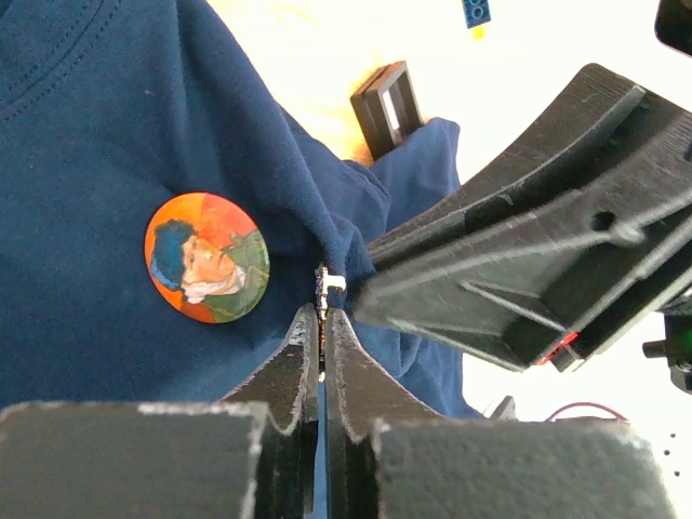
<question>The spot at 407,319 from the spot at 469,338, distance (centimetres)?</question>
<answer>2.9</answer>
<question>Find the real distance, not the image one, between the spot at 229,152 and the spot at 261,199. In centimetres, please.</question>
<answer>2.4</answer>
<question>From where this photo was taken, how far away is the spot at 229,152 (centimetres)?</question>
<answer>18.3</answer>
<question>Distance of the spot at 236,331 from the lens (centimetres)?</question>
<answer>18.1</answer>
<question>which is nearer, the spot at 261,199 or the spot at 407,319</question>
<answer>spot at 407,319</answer>
